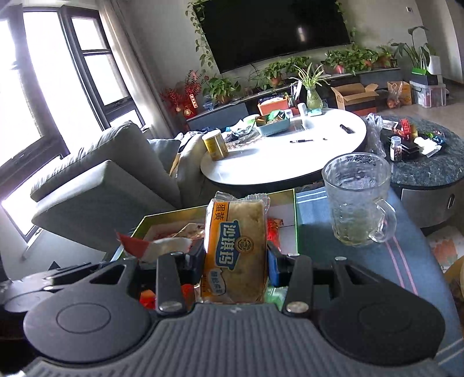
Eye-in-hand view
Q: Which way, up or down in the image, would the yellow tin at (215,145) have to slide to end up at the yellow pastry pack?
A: down
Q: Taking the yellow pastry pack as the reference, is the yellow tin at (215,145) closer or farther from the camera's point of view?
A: farther
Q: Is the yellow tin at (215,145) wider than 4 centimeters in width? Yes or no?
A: yes
